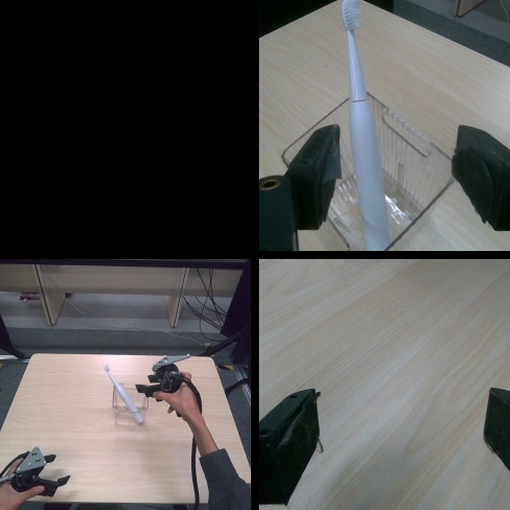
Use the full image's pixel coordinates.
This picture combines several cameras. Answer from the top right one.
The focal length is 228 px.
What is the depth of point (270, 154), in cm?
31.1
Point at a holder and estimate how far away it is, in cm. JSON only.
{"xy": [412, 157], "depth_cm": 20.2}
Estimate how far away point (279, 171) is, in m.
0.29
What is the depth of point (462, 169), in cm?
9.1
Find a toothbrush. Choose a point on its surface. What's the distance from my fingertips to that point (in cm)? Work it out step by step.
Where the fingertips would meet: pixel (394, 138), depth ≈ 11.2 cm
Toothbrush: pixel (365, 141), depth ≈ 19.0 cm
Ahead = object depth - fingertip depth = 19.0 - 11.2 = 7.8 cm
Right of the fingertips ≈ -1.9 cm
Down from the fingertips ≈ 0.7 cm
Total distance = √(ahead² + right² + down²) = √(7.8² + (-1.9)² + 0.7²) = 8.1 cm
